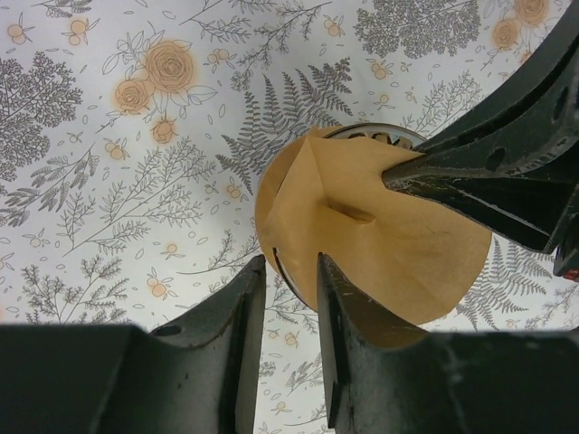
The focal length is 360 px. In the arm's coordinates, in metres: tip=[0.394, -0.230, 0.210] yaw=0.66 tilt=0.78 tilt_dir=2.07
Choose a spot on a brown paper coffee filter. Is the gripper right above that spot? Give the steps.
Brown paper coffee filter: pixel (411, 252)
Spot straight below the gripper: (284, 255)
Offset right in the picture ≈ 0.073 m
Offset up in the picture ≈ -0.005 m
Picture right, in the arm's axes = (cos(yaw), sin(yaw)) = (cos(0.66), sin(0.66)) = (0.790, 0.613)
Picture up, in the arm's axes = (-sin(yaw), cos(yaw)) = (-0.613, 0.790)
Move = offset right × picture right + offset up × picture up = 0.073 × (0.790, 0.613) + (-0.005) × (-0.613, 0.790) = (0.061, 0.041) m
New position = tip + move = (0.394, -0.230) + (0.061, 0.041) = (0.455, -0.189) m
Length of the move = √(0.061² + 0.041²) = 0.073 m
Lined up (within 0.02 m)? 0.073 ≥ 0.02, so no
